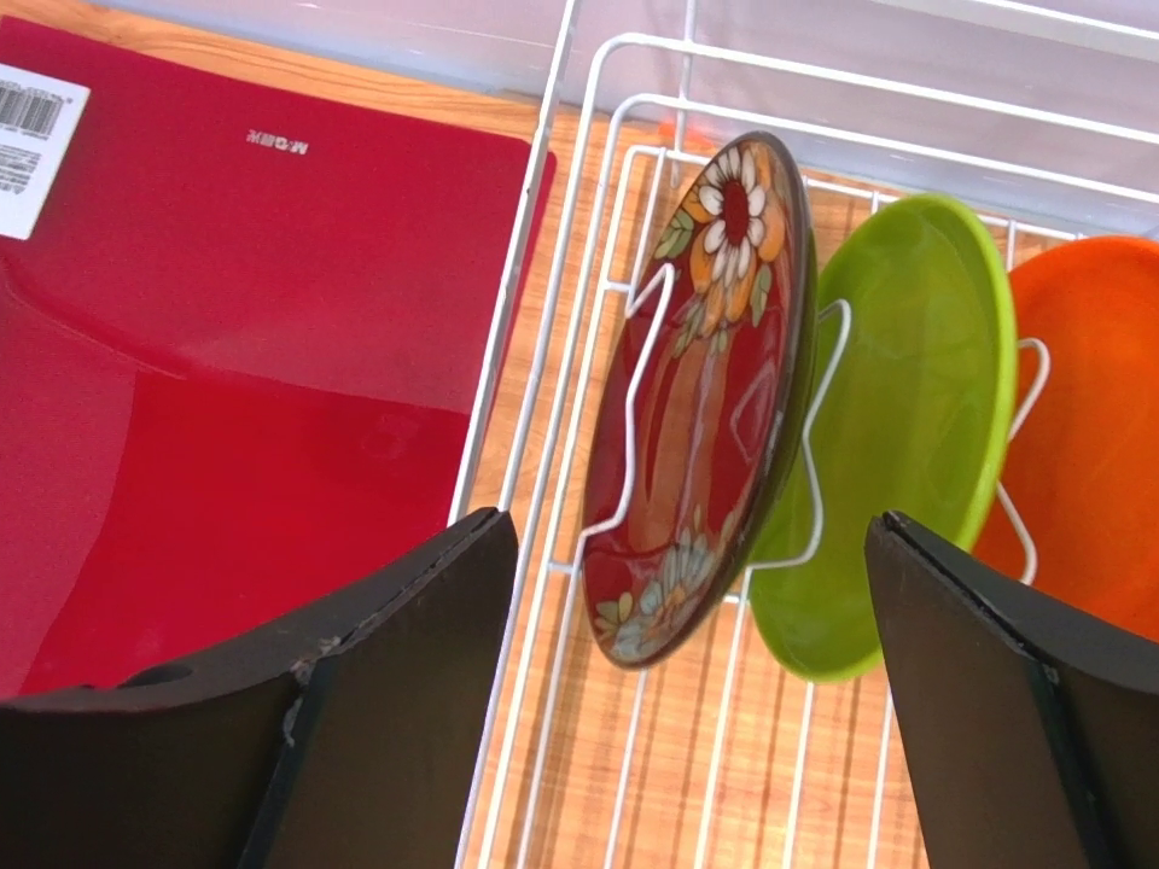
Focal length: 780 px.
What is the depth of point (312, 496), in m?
0.301
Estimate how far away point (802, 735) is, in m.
0.297
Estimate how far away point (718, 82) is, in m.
0.319
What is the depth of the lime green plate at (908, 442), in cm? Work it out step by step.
True span: about 13.5 cm
Edge pixels: (843, 678), (949, 197)
Span in pixels = sqrt((949 - 843)^2 + (678 - 197)^2) = 493 px
Depth = focal length * true span / span in pixels = 780 * 13.5 / 493 = 21.4 cm
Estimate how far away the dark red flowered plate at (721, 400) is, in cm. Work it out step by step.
True span: about 14.1 cm
Edge pixels: (646, 665), (764, 133)
Span in pixels = sqrt((764 - 646)^2 + (665 - 133)^2) = 545 px
Depth = focal length * true span / span in pixels = 780 * 14.1 / 545 = 20.2 cm
